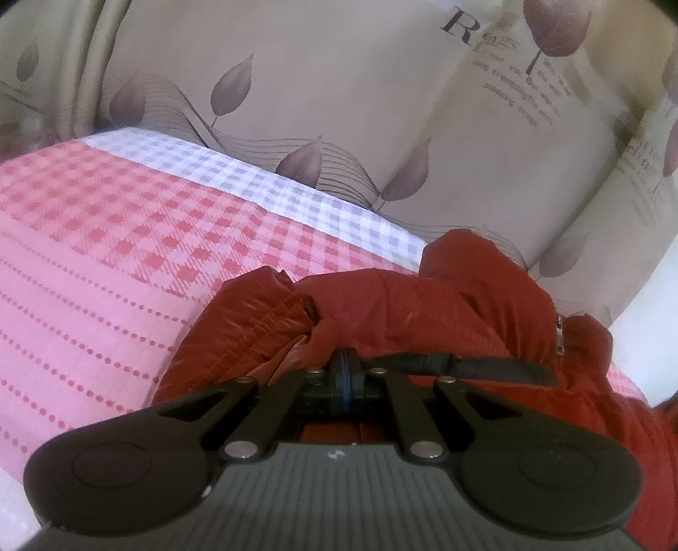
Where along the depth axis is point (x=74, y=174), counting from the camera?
21.1 centimeters
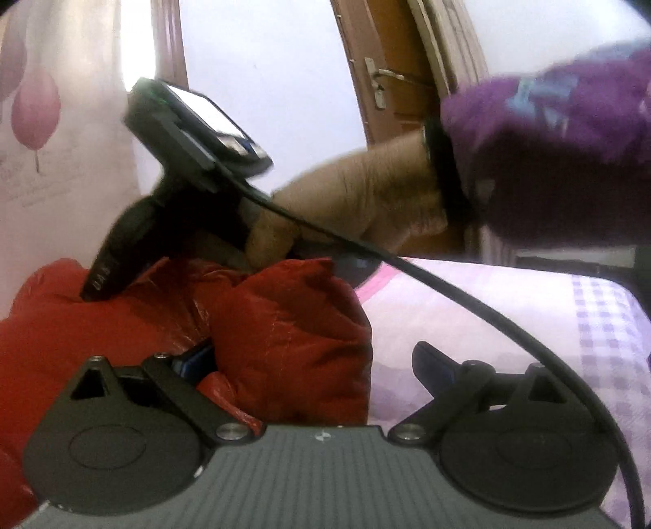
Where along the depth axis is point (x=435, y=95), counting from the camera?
110.6 centimeters
